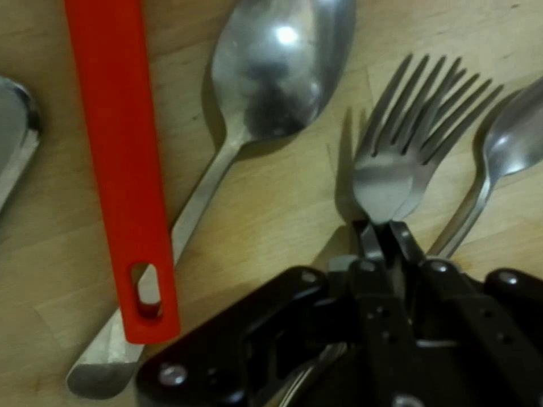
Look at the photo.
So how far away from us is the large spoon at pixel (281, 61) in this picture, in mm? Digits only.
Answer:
134
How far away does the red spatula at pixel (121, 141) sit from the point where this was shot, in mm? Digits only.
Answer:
133
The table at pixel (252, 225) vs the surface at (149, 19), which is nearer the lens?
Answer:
surface at (149, 19)
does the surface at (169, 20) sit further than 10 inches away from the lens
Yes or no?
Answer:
no
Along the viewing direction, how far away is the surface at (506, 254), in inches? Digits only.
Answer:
7.8
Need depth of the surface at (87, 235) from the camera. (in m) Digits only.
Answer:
0.155
